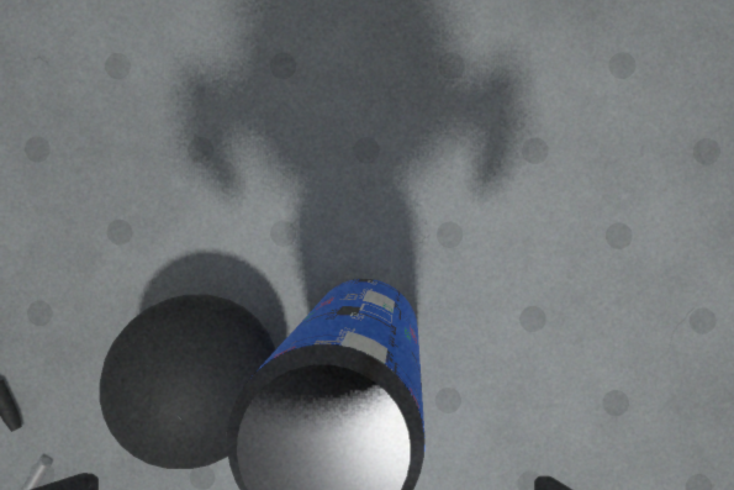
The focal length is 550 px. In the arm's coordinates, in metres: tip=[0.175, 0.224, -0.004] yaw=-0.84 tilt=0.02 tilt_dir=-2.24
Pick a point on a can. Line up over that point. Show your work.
Can: at (334, 411)
Going straight down, the gripper lands at: (330, 437)
Error right in the image ≈ 0.001 m
Error up in the image ≈ 0.006 m
Image right, in the arm's axes = (cos(yaw), sin(yaw)) = (cos(-0.84), sin(-0.84)) = (0.667, -0.745)
Image up, in the arm's axes = (-sin(yaw), cos(yaw)) = (0.745, 0.667)
Move = error right · image right + error up · image up = 0.001 · (0.667, -0.745) + 0.006 · (0.745, 0.667) = (0.005, 0.003) m
New position = tip + move = (0.175, 0.224) + (0.005, 0.003) = (0.180, 0.227) m
Distance to move = √(0.005² + 0.003²) = 0.006 m
Lined up before the move (within 0.02 m)? 0.006 < 0.02, so yes
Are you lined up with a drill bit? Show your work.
Drill bit: at (37, 474)
Going straight down, the gripper lands at: (330, 437)
Error right in the image ≈ -0.168 m
Error up in the image ≈ -0.076 m
Image right, in the arm's axes = (cos(yaw), sin(yaw)) = (cos(-0.84), sin(-0.84)) = (0.667, -0.745)
Image up, in the arm's axes = (-sin(yaw), cos(yaw)) = (0.745, 0.667)
Move = error right · image right + error up · image up = -0.168 · (0.667, -0.745) + (-0.076) · (0.745, 0.667) = (-0.169, 0.074) m
New position = tip + move = (0.175, 0.224) + (-0.169, 0.074) = (0.006, 0.298) m
Distance to move = √((-0.169)² + 0.074²) = 0.184 m
Lined up (within 0.02 m)? 0.184 ≥ 0.02, so no
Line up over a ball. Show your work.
Ball: at (180, 378)
Going straight down, the gripper lands at: (330, 437)
Error right in the image ≈ -0.066 m
Error up in the image ≈ -0.006 m, ignoring height (the point only appears above the landing spot because of the viewpoint)
Image right, in the arm's axes = (cos(yaw), sin(yaw)) = (cos(-0.84), sin(-0.84)) = (0.667, -0.745)
Image up, in the arm's axes = (-sin(yaw), cos(yaw)) = (0.745, 0.667)
Move = error right · image right + error up · image up = -0.066 · (0.667, -0.745) + (-0.006) · (0.745, 0.667) = (-0.048, 0.045) m
New position = tip + move = (0.175, 0.224) + (-0.048, 0.045) = (0.127, 0.269) m
Distance to move = √((-0.048)² + 0.045²) = 0.066 m
Lined up before the move (within 0.02 m)? 0.066 ≥ 0.02, so no
